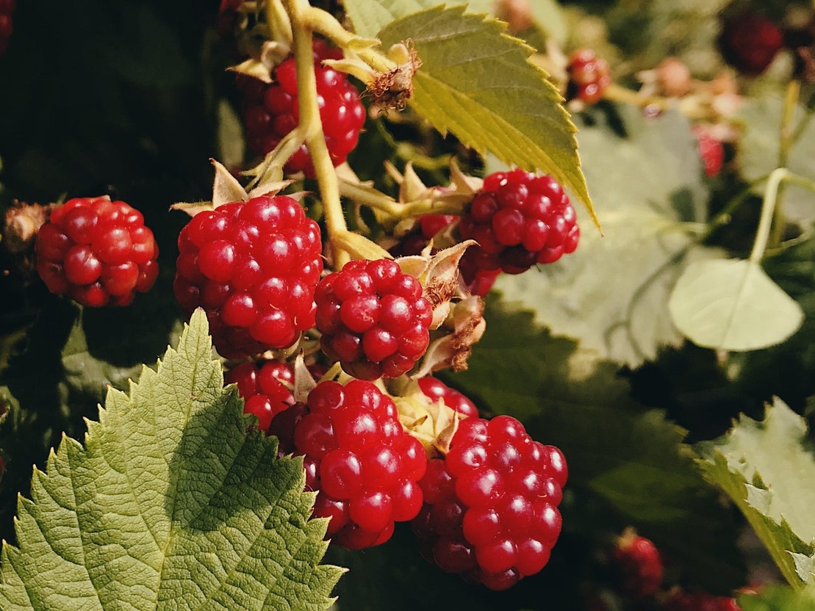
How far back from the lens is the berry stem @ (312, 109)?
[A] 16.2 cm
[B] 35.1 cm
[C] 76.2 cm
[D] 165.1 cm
A
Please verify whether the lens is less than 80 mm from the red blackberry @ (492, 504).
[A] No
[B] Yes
A
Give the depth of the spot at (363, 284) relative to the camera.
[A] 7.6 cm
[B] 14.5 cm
B
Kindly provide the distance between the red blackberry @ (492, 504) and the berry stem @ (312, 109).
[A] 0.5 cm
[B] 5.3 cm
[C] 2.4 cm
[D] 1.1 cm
B
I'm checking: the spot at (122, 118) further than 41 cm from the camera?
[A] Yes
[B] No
B
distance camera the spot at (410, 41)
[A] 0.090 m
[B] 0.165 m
B
